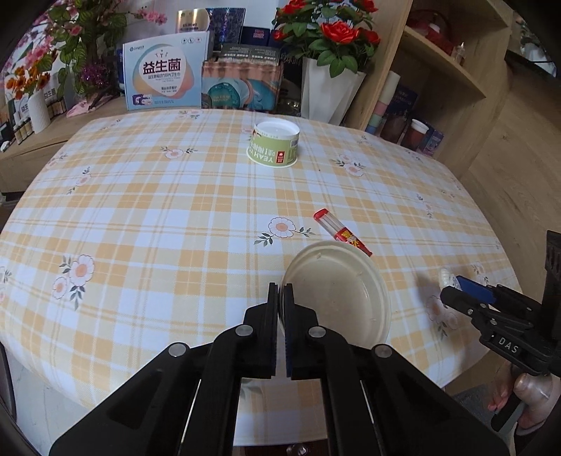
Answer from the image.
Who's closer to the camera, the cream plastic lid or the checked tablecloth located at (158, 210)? The cream plastic lid.
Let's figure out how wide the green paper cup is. 2.9 inches.
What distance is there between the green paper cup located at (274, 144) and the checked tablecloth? 7.3 inches.
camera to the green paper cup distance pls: 11.7 inches.
